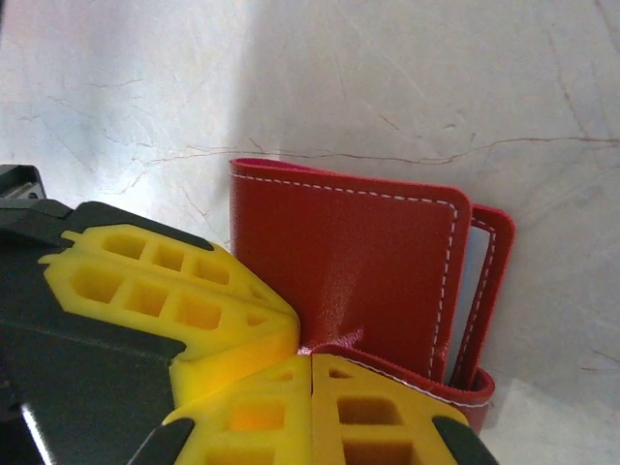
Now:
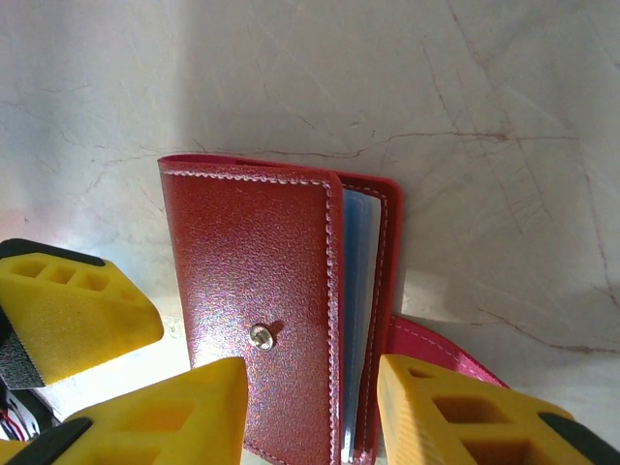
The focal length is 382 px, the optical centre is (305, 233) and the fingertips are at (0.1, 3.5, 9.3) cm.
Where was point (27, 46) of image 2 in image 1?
[79, 40]
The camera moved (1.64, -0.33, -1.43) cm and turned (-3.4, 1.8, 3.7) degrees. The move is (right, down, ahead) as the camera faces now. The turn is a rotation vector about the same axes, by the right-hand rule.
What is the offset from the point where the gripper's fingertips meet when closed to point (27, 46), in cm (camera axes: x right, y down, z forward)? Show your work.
In image 1: (79, 40)
Lens distortion: small
Without the rotation = (79, 40) rotated by (3.4, -1.8, -3.7) degrees = (41, 23)
Shift in y = 23 - 46 = -23 px
Pixels from centre = 23 - 233 = -210 px
Depth = (focal length · move down - pixels from centre · move ahead) / shift = (382 · (-0.33) - (-210) · (-1.43)) / (-23) = (-126.06 - 300.3) / (-23) = -426.36 / (-23) = 18.5 cm
Right of the camera ≈ -13.6 cm
Down from the camera ≈ -9.2 cm
From the fingertips = (right, down, depth) - fingertips = (-13.6, -9.2, 18.5) - (0.1, 3.5, 9.3) = (-13.7, -12.7, 9.2) cm
Between the fingers? no
